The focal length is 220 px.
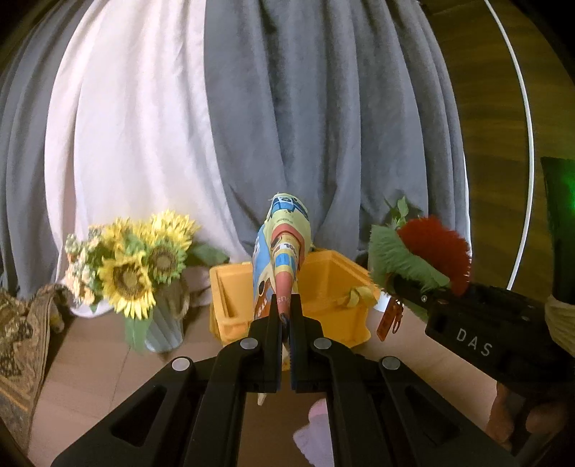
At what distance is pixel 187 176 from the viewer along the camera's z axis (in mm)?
405

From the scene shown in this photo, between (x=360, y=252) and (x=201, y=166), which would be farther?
(x=360, y=252)

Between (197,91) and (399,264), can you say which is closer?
(399,264)

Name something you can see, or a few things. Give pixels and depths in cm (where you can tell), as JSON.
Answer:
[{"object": "patterned cloth", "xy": [18, 334]}, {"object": "wooden table", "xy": [93, 363]}, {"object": "yellow plastic bin", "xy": [334, 287], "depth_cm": 50.0}, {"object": "colourful cloth roll", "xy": [279, 259]}]

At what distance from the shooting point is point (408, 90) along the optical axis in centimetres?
38.9

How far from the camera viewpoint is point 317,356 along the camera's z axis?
0.253 ft

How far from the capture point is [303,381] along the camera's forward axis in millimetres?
67

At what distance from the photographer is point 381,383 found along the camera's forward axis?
0.062m

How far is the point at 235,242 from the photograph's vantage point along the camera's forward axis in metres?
0.545

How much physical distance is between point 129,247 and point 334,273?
1.364 feet

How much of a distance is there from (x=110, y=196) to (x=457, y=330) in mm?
546

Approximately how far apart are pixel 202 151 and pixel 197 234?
0.189m

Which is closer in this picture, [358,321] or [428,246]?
[428,246]

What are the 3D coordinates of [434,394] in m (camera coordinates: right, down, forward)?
(0.050, 0.050, 0.048)

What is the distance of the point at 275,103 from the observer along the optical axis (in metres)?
0.412

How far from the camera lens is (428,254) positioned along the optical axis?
137 millimetres

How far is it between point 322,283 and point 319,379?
1.540ft

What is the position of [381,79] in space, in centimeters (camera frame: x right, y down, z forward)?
(24.7, -42.4, 41.0)
